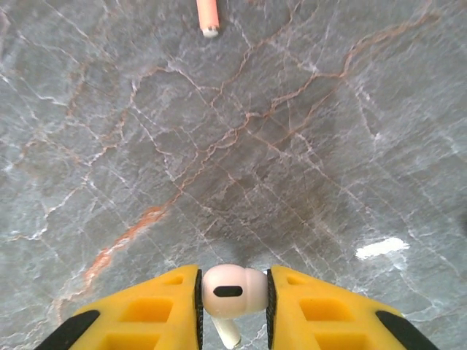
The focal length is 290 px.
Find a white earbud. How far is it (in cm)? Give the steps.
Position in the image: (232, 290)
Endpoints: (204, 306), (266, 306)
Span in the image = 266 - 204 = 62 px
Real span: about 1.9 cm
Depth = focal length * real span / span in the image = 290 * 1.9 / 62 = 8.9 cm
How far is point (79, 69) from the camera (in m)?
0.108
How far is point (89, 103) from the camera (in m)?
0.110
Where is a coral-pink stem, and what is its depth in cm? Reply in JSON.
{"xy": [208, 18], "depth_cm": 9.1}
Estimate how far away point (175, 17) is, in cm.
9.8
